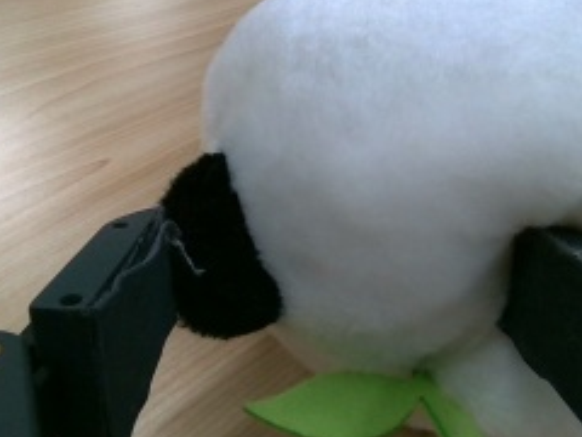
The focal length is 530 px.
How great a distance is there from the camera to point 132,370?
79 mm

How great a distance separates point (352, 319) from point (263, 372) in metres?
0.053

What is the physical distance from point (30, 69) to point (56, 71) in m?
0.013

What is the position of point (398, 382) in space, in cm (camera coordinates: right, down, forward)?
(2.5, 3.7, 11.9)

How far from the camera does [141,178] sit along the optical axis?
0.210m

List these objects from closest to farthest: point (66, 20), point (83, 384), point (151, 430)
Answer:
point (83, 384)
point (151, 430)
point (66, 20)

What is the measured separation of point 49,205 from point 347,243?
0.441ft

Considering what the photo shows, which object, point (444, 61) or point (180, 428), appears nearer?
point (444, 61)

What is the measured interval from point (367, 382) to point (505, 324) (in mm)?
37

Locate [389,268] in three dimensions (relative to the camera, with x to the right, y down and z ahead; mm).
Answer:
(19, 10, 104)

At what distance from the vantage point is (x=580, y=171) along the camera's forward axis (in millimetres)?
92

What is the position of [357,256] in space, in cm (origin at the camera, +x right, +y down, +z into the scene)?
(1.3, 0.7, 10.4)

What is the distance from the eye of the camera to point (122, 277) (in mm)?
77

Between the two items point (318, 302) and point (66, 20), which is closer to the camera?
point (318, 302)

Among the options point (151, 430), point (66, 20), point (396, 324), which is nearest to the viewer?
point (396, 324)

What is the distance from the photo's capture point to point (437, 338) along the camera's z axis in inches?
4.46

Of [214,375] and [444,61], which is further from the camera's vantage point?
[214,375]

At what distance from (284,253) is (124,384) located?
45 mm

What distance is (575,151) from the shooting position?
0.090 meters

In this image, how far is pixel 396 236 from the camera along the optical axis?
0.099 meters

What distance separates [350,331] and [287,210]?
0.031m

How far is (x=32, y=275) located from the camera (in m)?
0.168

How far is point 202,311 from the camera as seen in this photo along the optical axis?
104 mm
